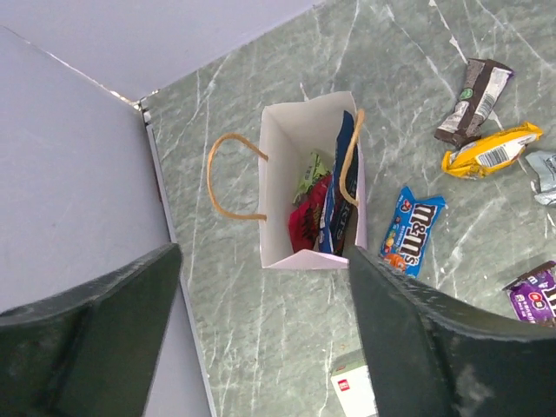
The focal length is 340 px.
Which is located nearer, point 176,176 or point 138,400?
point 138,400

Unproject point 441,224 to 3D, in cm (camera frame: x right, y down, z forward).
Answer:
(21.5, 1.8, 44.2)

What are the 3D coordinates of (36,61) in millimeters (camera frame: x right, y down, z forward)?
(-338, -210, 474)

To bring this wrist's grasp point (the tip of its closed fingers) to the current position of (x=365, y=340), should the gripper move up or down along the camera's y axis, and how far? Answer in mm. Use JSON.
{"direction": "down", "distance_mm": 27}

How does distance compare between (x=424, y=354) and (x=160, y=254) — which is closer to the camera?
(x=424, y=354)

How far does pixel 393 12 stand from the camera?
20.14 inches

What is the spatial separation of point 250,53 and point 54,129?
32.8 centimetres

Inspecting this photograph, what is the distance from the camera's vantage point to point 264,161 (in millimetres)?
321

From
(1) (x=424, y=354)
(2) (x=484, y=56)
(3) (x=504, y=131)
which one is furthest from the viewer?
(2) (x=484, y=56)

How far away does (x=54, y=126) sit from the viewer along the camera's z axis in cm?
45.8

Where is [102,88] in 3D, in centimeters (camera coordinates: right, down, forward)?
(-30.7, -21.5, 59.1)

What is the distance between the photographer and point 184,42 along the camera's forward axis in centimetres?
56.0

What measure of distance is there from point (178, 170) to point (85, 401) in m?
0.541

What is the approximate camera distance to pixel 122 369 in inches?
3.68

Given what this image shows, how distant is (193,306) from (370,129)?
38.4 cm

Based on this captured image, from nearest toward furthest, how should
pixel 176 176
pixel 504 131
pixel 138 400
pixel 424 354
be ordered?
1. pixel 424 354
2. pixel 138 400
3. pixel 504 131
4. pixel 176 176

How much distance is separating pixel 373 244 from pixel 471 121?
19.8 cm

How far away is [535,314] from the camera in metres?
0.376

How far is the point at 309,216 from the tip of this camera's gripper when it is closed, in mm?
240

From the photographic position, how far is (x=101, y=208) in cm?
48.1

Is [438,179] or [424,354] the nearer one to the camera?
[424,354]

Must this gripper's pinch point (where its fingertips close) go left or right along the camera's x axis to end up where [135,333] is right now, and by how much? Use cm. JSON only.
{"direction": "left", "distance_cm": 4.4}

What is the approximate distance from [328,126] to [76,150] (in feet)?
1.185

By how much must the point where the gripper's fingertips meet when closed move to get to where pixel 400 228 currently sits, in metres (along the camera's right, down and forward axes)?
(0.155, 0.003, 0.280)

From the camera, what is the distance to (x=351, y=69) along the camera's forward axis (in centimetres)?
51.8

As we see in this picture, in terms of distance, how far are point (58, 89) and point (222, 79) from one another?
0.252 m

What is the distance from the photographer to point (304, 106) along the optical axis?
1.041ft
